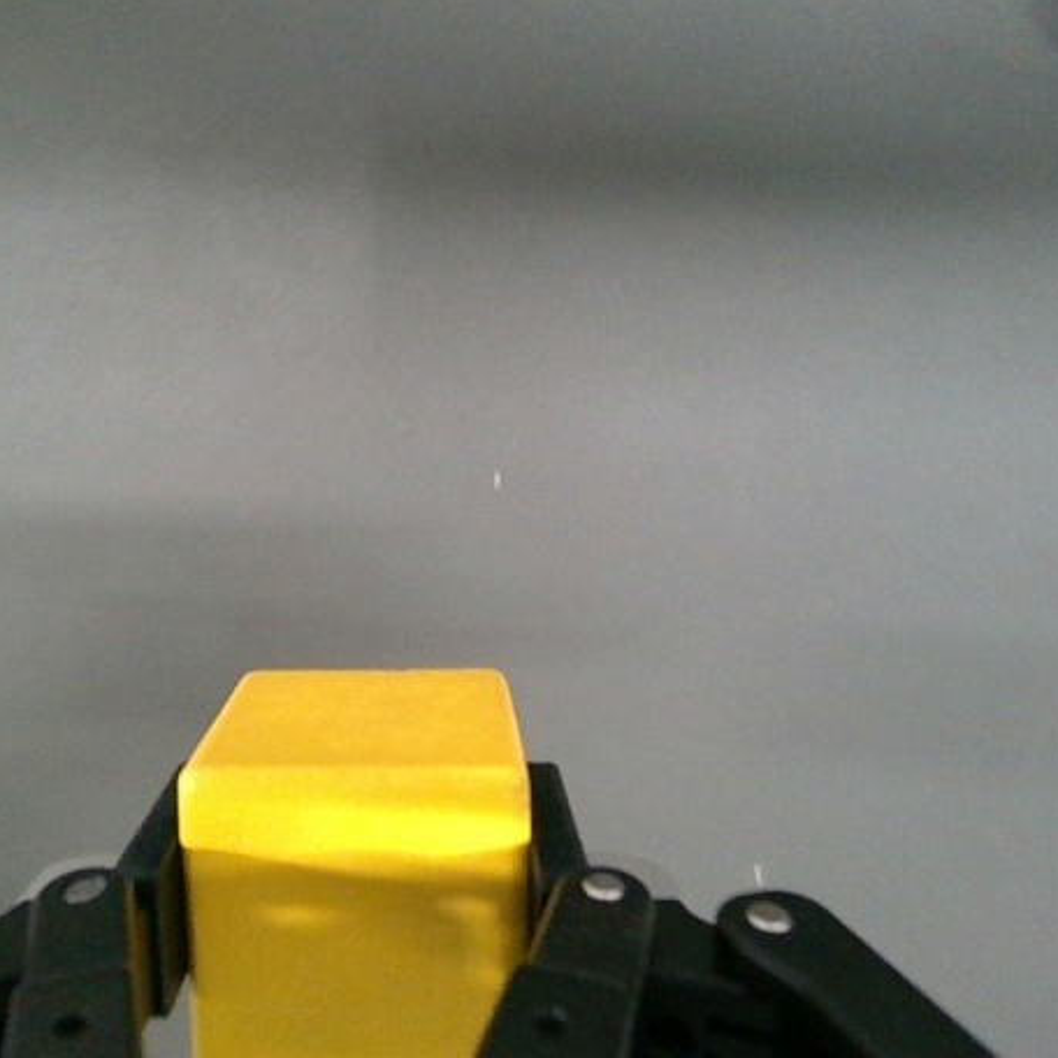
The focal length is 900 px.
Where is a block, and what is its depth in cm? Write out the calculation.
Pixel: (351, 801)
Edge pixels: (186, 864), (525, 864)
Span in pixels = 525 - 186 = 339 px
Real span ≈ 4.9 cm
Distance = focal length × real span / span in pixels = 900 × 4.9 / 339 = 13.0 cm
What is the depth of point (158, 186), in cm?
39.9
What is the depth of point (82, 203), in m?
0.403
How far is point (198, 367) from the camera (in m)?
0.411
